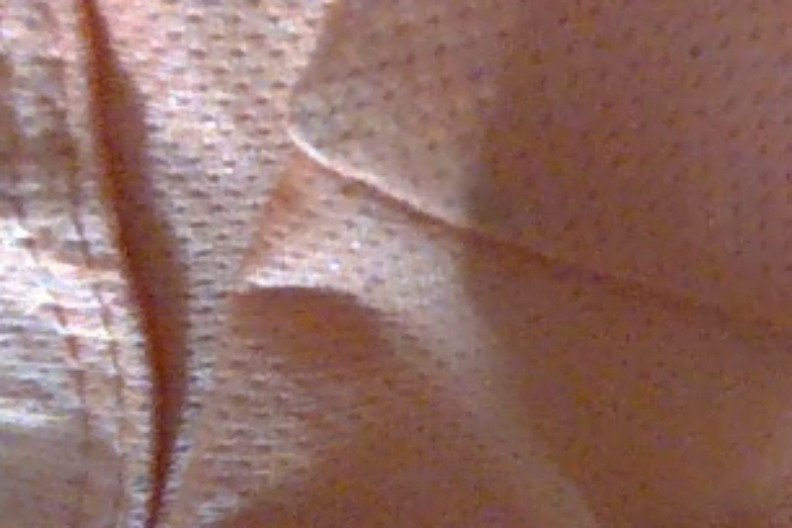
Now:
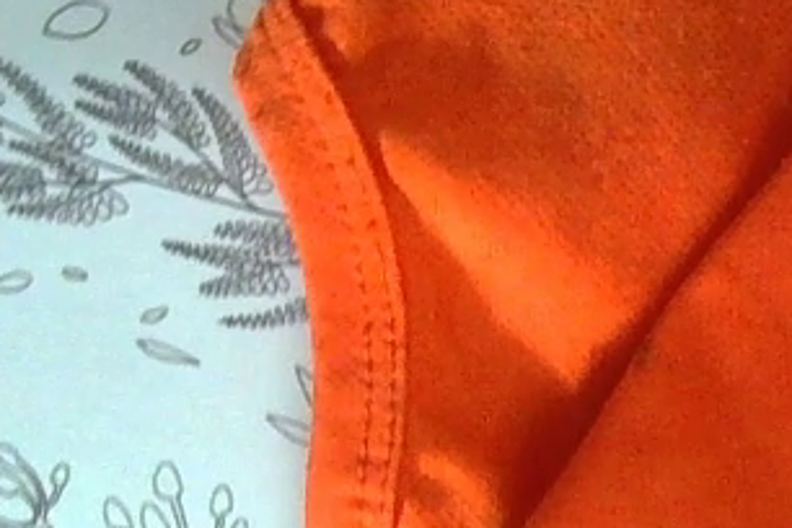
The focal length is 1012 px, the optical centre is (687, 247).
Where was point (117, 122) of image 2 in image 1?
out of view
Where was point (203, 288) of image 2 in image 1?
out of view
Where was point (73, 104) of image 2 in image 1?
out of view
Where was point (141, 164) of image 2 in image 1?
out of view
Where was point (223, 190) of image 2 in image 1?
out of view
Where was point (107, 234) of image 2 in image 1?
out of view
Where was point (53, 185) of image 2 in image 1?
out of view
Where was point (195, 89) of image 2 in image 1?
out of view
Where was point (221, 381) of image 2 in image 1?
out of view
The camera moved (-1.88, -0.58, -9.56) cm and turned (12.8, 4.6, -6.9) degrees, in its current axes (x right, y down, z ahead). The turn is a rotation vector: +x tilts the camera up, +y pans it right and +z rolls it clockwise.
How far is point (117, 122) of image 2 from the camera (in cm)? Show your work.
In image 1: out of view, so can't triangulate
Estimated depth ≈ 14.7 cm
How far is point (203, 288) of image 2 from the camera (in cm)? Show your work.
In image 1: out of view, so can't triangulate
Estimated depth ≈ 15.4 cm
